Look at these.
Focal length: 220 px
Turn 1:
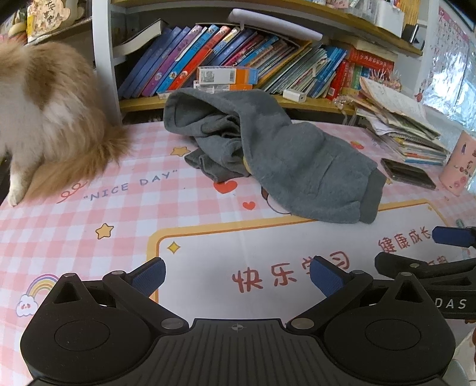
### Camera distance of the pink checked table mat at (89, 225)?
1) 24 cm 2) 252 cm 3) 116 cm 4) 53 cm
1)

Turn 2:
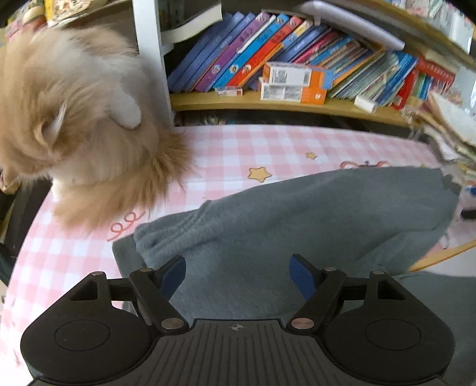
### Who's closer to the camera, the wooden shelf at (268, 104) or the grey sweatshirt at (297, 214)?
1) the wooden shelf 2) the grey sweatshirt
2)

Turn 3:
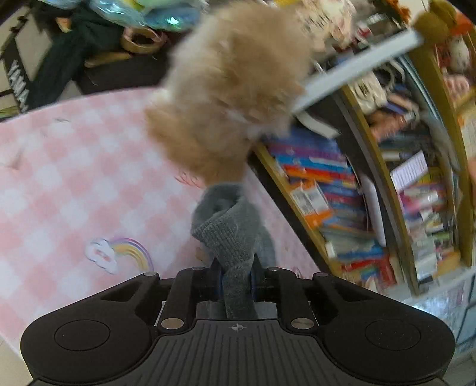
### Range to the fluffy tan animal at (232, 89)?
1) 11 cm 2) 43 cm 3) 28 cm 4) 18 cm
3)

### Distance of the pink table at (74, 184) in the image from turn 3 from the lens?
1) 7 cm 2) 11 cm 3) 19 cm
3)

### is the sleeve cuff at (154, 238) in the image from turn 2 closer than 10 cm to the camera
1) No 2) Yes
1)

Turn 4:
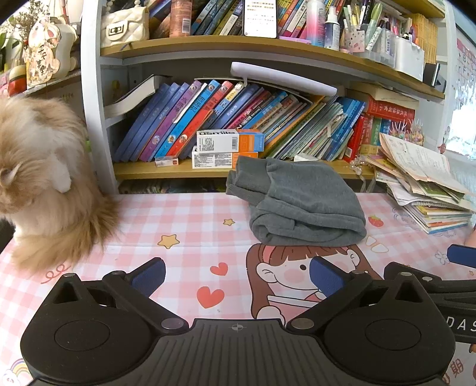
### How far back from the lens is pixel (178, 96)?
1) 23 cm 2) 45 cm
2)

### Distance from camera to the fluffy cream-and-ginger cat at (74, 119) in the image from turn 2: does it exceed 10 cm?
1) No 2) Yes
2)

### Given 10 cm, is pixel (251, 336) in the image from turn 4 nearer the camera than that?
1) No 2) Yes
2)

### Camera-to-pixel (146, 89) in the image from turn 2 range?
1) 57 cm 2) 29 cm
2)

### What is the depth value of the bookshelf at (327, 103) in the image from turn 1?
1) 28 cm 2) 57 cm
2)

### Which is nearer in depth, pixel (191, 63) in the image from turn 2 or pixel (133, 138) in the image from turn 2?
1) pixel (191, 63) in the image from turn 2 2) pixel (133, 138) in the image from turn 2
2)

